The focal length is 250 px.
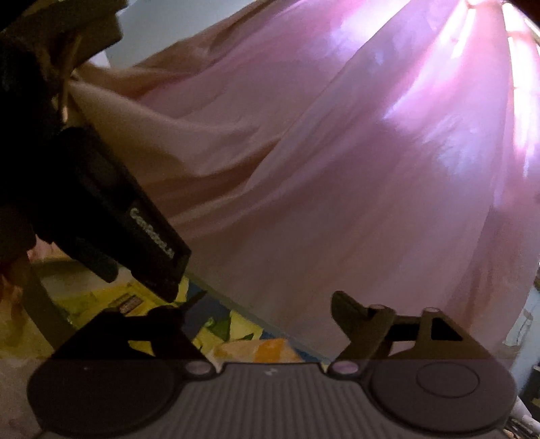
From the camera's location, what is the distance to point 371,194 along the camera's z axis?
0.437 metres

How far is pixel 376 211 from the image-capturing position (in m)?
0.425

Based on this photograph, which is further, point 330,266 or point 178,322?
point 330,266

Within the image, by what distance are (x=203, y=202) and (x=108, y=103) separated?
0.621 feet

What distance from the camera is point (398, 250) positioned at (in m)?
0.405

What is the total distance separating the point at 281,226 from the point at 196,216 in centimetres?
15.8

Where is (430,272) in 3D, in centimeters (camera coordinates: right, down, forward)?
(30.3, 7.3, 40.6)

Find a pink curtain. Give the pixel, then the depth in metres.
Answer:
(338, 152), 0.464 metres

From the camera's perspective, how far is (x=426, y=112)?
460 millimetres

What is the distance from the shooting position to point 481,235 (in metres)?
0.423

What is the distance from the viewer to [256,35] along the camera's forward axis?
0.388 m

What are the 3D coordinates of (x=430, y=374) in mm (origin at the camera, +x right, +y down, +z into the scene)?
(39, 35, 45)

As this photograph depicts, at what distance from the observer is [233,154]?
0.340m

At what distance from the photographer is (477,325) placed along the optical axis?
1.285 ft

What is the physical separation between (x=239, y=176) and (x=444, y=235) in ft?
1.281

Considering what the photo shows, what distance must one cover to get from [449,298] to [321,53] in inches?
24.43

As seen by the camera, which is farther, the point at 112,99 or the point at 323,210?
the point at 323,210

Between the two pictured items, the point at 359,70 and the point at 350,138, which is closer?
the point at 359,70
